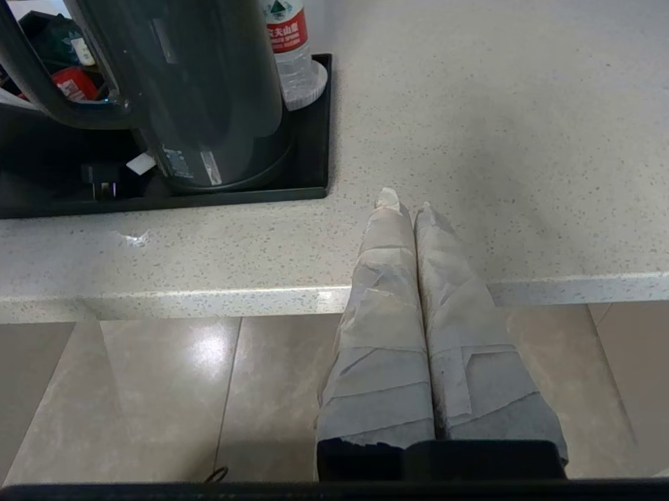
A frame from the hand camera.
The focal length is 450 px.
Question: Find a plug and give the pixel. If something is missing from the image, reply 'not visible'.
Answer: 100,181

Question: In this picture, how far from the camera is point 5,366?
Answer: 1.125 m

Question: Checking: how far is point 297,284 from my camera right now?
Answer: 0.341 m

